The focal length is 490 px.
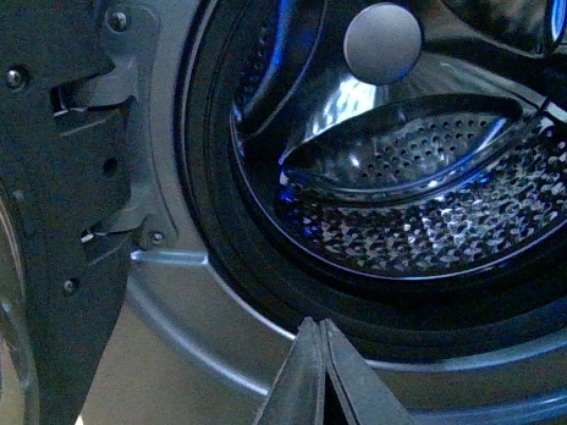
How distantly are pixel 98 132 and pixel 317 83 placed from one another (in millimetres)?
536

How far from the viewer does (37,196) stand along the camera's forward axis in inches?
8.50

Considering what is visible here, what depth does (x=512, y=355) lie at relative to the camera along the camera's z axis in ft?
1.26

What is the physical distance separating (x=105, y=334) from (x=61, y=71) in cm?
16.5

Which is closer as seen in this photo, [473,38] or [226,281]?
[226,281]

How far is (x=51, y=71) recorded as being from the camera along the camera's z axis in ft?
0.70

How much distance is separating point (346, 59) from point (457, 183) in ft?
0.85

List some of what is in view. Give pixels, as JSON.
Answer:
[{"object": "drum", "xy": [423, 191]}]

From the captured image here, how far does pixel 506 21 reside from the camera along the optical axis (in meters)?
0.70

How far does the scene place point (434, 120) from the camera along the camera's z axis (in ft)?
2.56

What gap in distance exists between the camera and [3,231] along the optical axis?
0.20 meters

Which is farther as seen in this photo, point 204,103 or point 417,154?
point 417,154

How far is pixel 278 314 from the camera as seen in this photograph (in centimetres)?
36.9

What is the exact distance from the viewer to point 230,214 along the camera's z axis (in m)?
0.33

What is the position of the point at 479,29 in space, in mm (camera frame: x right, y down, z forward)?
(276, -256, 713)

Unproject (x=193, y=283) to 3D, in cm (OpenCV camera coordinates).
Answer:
(-6.5, 5.2, 34.6)

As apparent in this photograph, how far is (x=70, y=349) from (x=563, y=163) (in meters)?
0.64

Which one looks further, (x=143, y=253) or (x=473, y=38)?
(x=473, y=38)
